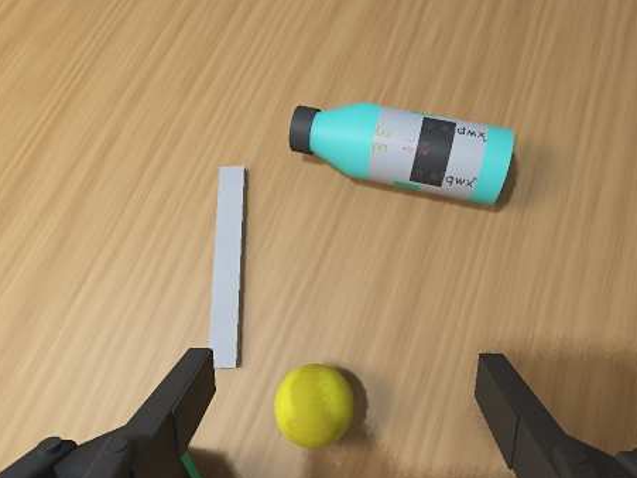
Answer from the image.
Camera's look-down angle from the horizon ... 70 deg
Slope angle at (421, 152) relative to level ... 31 deg
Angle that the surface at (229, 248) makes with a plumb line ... 90 deg
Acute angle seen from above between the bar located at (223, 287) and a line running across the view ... 89 deg
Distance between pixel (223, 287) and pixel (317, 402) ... 99mm
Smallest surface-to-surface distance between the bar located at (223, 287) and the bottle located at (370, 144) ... 37mm
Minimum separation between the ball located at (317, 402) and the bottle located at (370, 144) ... 118mm
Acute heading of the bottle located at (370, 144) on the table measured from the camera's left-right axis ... 15 deg
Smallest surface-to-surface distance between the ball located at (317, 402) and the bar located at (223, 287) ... 33mm
